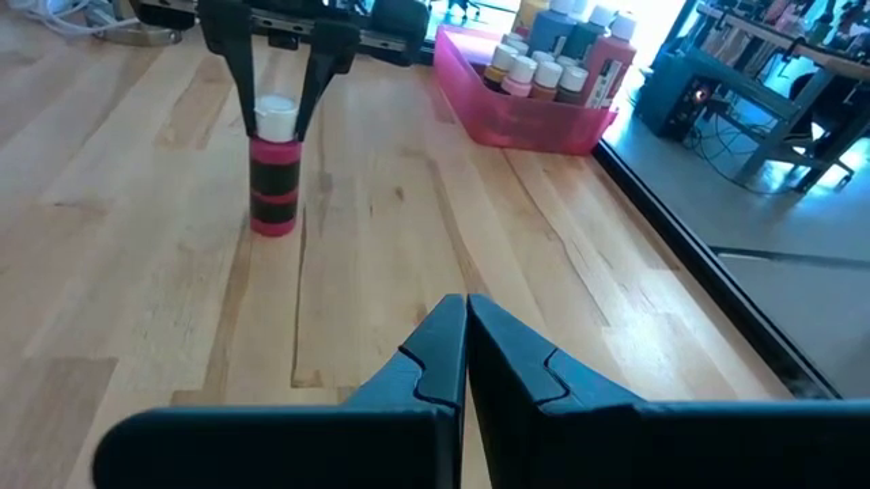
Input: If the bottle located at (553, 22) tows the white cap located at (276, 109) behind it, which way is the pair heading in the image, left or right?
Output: right
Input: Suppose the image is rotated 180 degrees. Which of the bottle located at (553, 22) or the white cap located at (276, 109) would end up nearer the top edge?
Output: the white cap
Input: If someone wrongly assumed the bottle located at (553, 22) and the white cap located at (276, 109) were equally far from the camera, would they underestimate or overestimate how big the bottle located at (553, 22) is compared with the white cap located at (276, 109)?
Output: underestimate
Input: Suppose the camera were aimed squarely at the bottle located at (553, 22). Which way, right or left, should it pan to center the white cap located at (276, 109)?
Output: left
